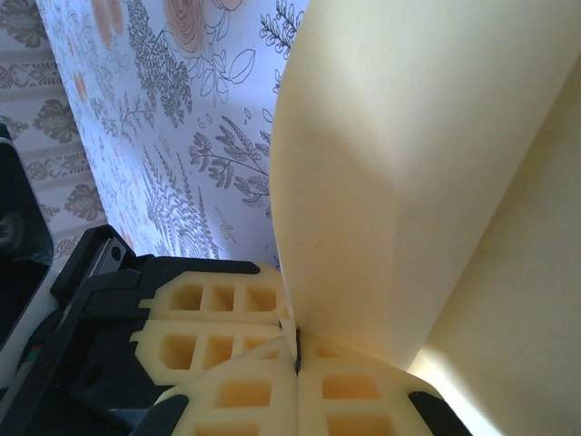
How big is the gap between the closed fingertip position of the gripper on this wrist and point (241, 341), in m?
0.019

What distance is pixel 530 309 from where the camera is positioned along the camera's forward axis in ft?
0.221

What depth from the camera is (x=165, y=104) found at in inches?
7.71

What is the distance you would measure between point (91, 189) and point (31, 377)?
61.7 centimetres

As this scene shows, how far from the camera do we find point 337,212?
0.066m

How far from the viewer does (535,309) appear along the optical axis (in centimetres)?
6.7

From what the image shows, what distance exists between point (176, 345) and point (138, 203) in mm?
274

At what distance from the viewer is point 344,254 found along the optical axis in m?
0.071

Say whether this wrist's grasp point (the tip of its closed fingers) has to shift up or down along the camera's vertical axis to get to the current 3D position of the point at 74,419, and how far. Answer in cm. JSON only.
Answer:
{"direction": "down", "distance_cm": 2.0}

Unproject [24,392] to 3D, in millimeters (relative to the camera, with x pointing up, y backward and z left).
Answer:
(-46, -91, 70)

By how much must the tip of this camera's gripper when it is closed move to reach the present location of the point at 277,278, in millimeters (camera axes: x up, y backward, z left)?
(14, -31, 7)

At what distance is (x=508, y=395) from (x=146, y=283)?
0.105m

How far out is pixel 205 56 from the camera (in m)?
0.141

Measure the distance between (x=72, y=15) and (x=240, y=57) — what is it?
308mm

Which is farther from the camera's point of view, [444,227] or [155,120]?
[155,120]

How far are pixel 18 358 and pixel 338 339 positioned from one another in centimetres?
9.8

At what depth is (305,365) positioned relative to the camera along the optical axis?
0.072m

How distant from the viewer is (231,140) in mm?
145

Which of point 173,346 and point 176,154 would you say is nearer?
point 173,346

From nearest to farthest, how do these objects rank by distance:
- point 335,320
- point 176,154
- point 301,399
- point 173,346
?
point 301,399 → point 335,320 → point 173,346 → point 176,154

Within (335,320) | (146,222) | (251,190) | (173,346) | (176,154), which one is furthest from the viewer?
(146,222)

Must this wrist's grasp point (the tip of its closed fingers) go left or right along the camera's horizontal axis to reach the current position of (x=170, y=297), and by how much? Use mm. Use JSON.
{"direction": "left", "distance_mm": 41}

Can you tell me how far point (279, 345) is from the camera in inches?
3.27

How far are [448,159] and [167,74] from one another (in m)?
0.162

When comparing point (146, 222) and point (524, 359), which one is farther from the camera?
point (146, 222)

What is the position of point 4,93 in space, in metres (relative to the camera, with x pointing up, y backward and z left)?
(0.185, -0.520, 0.429)

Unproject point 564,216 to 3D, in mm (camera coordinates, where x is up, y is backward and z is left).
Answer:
(0, -58, -45)
